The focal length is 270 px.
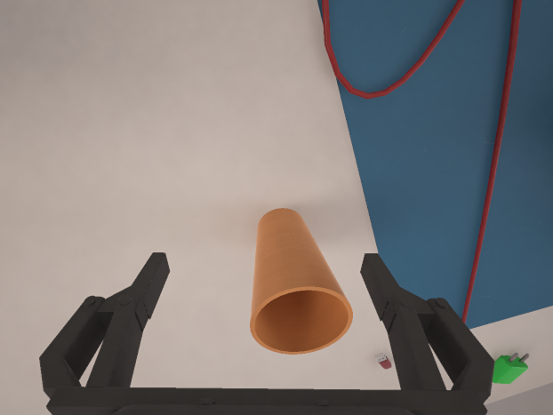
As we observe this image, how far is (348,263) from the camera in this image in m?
0.302

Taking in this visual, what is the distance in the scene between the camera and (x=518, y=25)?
0.193 meters

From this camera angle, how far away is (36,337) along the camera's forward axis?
0.311m

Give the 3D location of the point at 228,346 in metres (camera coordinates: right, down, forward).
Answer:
(-0.065, 0.181, 0.357)

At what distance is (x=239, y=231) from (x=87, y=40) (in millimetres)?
189

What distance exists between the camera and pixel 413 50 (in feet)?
0.645

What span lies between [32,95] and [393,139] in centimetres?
28.1

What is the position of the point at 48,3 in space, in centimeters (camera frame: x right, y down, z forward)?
(-14.5, -12.9, 15.7)

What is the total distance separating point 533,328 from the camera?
0.405 metres

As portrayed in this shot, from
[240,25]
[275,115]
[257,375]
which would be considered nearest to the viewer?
[240,25]

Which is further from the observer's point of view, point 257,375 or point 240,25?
point 257,375

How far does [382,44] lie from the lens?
0.192m

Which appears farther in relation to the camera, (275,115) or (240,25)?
(275,115)

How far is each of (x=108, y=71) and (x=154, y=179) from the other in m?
0.086

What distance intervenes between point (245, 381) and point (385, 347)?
207mm

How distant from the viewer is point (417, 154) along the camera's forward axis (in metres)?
0.241

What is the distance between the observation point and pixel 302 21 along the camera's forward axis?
0.179 m

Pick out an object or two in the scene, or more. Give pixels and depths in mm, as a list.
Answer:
- cup (291,272): 173 mm
- plug (383,361): 399 mm
